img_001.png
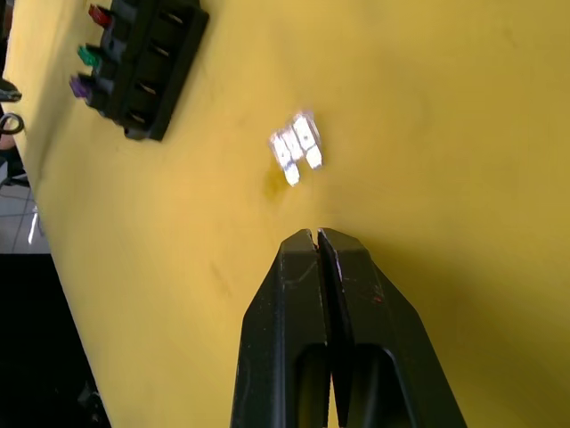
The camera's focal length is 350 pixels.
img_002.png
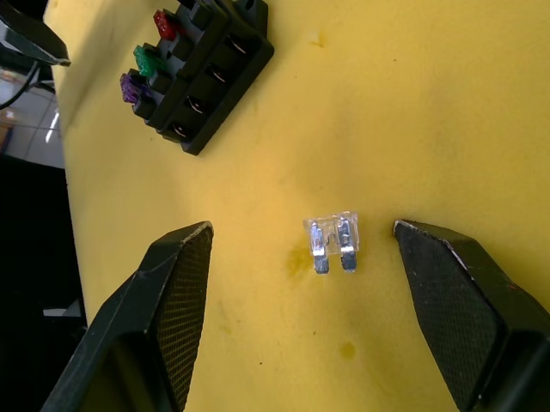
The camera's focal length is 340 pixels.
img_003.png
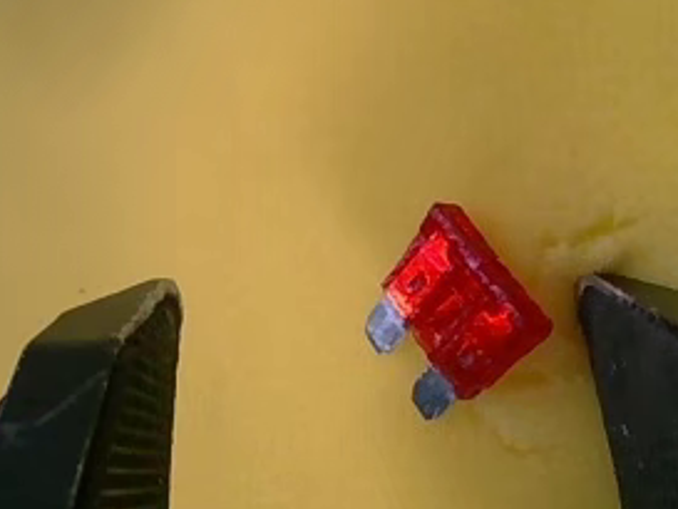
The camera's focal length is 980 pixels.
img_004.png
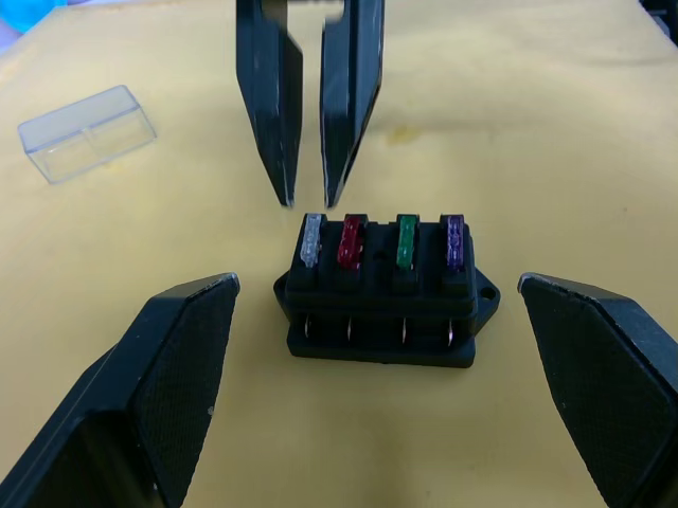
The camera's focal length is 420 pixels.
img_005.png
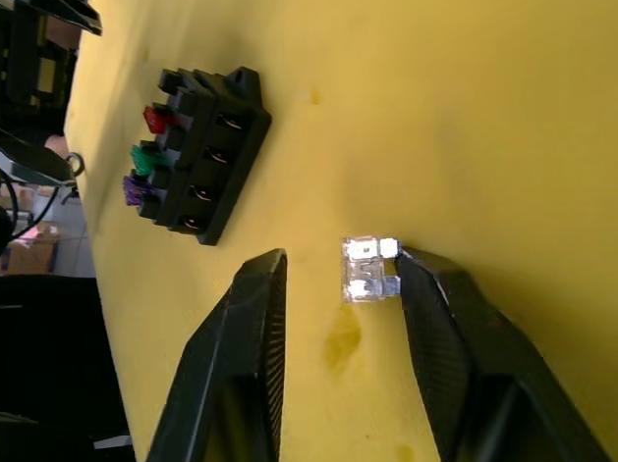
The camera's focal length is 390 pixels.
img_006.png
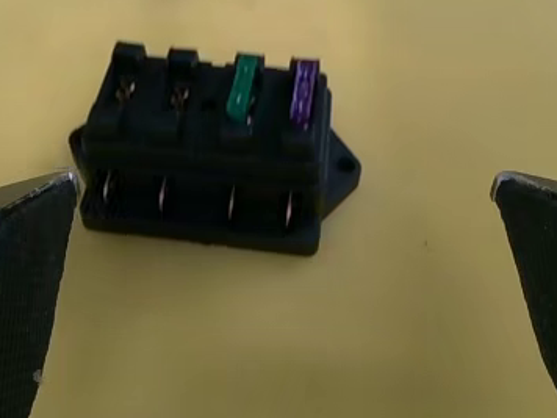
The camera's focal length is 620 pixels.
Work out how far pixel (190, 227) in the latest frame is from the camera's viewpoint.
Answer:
About 15.5cm.
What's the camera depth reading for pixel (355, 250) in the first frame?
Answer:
About 7.9cm.
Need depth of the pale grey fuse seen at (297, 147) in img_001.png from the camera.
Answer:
About 11.7cm.
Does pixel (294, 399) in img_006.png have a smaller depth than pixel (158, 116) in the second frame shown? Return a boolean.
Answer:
True
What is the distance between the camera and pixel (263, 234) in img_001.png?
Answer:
About 12.5cm.
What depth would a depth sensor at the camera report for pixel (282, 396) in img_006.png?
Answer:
About 13.9cm.
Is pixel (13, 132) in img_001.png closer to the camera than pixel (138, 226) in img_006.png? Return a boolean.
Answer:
False
